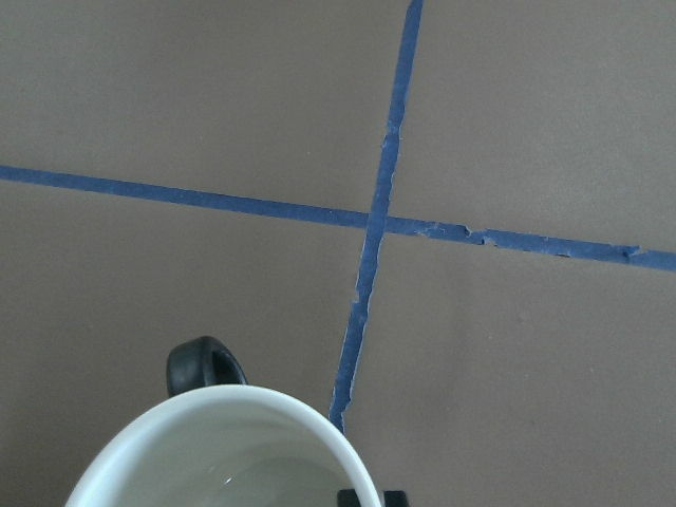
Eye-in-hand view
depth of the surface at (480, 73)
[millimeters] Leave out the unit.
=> 299
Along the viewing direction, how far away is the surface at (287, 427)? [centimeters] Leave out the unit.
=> 16.6
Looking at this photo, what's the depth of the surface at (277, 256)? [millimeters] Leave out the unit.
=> 272
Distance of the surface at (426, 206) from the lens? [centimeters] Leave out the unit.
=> 27.2
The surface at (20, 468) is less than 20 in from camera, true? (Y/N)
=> Y
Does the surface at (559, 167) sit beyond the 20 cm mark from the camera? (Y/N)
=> Y
